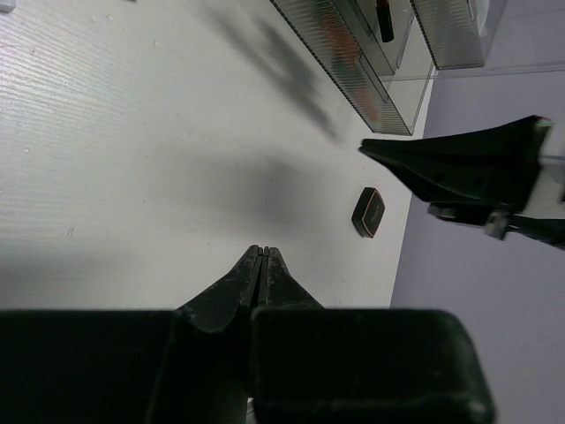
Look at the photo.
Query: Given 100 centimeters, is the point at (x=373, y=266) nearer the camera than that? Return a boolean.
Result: True
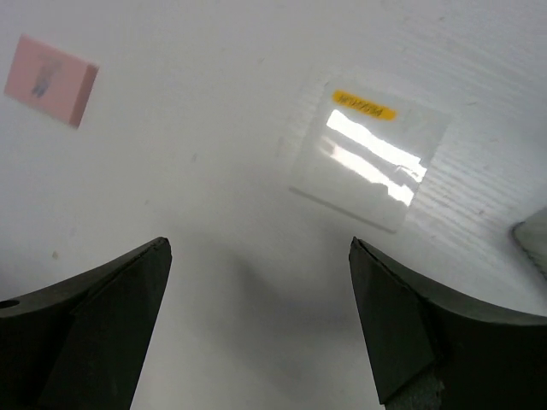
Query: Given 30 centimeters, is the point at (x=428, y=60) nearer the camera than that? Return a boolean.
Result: True
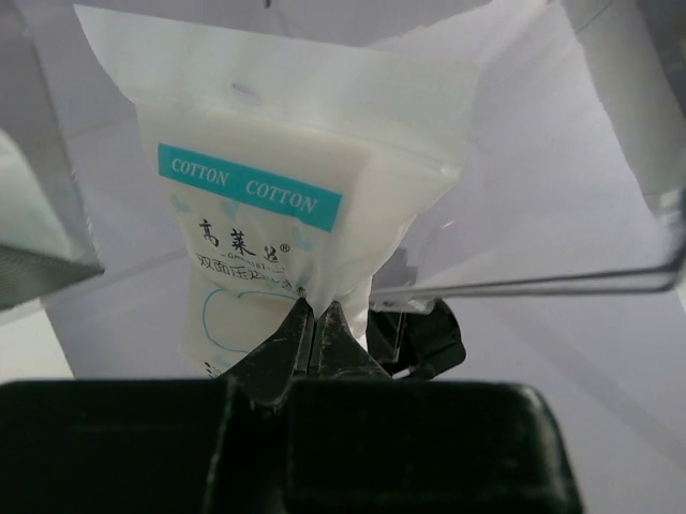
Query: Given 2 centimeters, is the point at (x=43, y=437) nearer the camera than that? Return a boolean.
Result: False
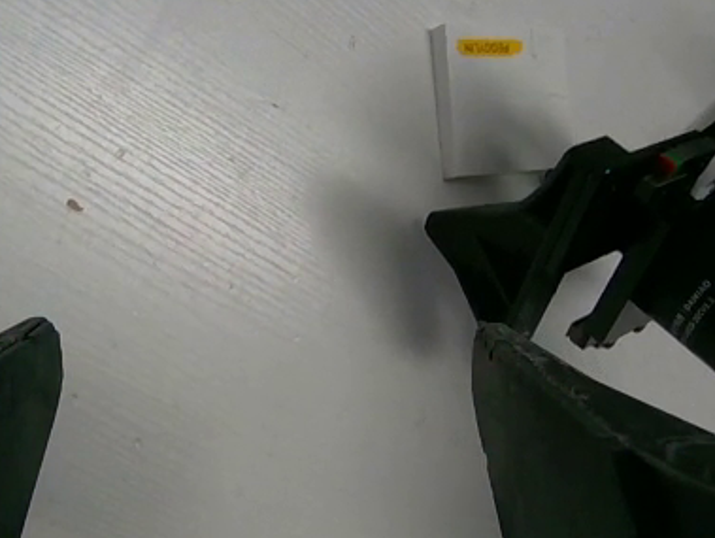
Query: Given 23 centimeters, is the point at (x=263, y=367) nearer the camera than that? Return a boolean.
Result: False
